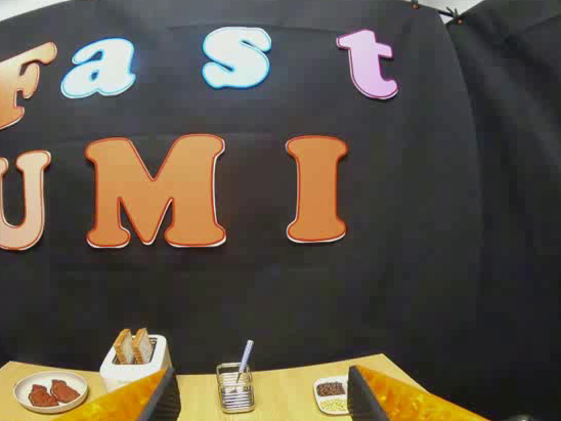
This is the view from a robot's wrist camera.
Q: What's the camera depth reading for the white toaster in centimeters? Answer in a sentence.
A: I'd estimate 54.6 cm.
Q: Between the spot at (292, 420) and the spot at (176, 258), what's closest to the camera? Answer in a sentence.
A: The spot at (292, 420) sits closer.
